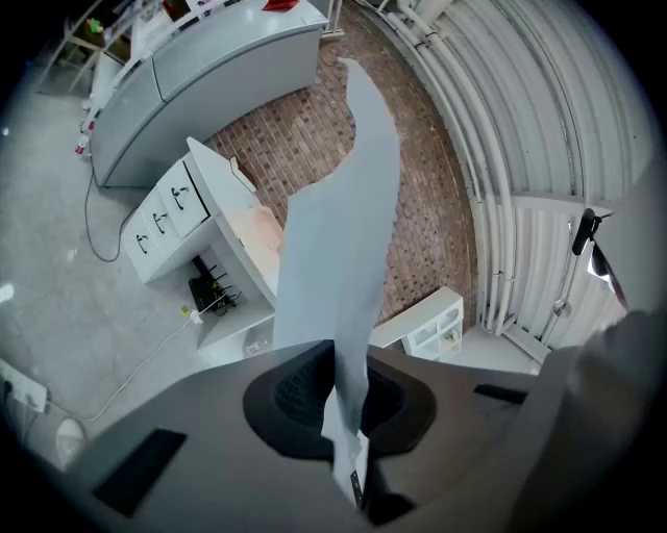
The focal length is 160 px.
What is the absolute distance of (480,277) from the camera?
6.217 ft

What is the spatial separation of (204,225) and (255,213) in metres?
0.35

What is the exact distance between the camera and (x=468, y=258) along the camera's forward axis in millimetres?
1750

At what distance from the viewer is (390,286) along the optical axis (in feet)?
5.35

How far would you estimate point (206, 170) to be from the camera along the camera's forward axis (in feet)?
1.78

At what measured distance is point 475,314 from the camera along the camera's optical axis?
217.4cm

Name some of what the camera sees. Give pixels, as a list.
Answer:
- sheet (343, 240)

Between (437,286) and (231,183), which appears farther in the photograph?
(437,286)

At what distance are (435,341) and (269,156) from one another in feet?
8.44

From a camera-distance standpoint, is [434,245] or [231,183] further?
[434,245]

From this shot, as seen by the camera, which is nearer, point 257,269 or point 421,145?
point 257,269

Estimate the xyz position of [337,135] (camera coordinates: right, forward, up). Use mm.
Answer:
(33, 1112, 1091)

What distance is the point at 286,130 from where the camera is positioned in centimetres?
103.4

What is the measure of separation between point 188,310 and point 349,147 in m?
1.86

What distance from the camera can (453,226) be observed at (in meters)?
1.56

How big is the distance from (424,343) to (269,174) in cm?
225.7

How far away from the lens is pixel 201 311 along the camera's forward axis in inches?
40.54

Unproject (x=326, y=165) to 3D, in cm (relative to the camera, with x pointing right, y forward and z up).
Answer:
(-5.4, 117.8, 83.0)
